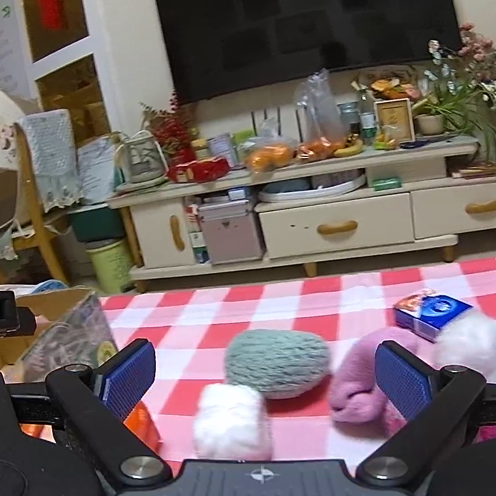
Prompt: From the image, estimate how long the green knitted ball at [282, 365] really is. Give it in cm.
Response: 8.7 centimeters

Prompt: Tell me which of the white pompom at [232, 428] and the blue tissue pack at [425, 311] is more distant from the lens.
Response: the blue tissue pack

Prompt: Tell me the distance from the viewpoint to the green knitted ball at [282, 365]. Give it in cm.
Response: 32.6 centimeters

